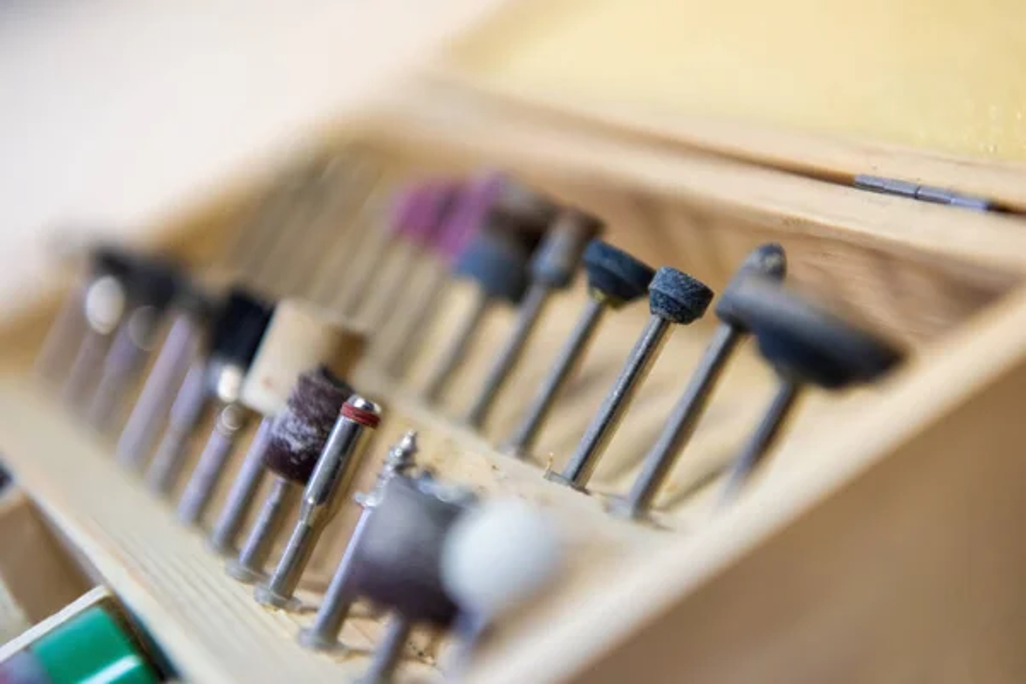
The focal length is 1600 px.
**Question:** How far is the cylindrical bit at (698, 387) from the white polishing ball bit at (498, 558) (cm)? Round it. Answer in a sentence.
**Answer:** The estimated distance from the white polishing ball bit at (498, 558) to the cylindrical bit at (698, 387) is 4 centimetres.

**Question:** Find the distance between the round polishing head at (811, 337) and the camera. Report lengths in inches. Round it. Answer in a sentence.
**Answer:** Measured from the camera, the round polishing head at (811, 337) is 6 inches away.

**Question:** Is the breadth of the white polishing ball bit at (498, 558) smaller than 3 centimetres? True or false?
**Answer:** True.

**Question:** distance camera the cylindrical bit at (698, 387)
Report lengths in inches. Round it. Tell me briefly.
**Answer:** The depth of the cylindrical bit at (698, 387) is 8 inches.

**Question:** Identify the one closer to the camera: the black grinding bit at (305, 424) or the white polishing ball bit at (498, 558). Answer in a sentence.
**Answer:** Depth-wise, of the black grinding bit at (305, 424) and the white polishing ball bit at (498, 558), the nearer is the white polishing ball bit.

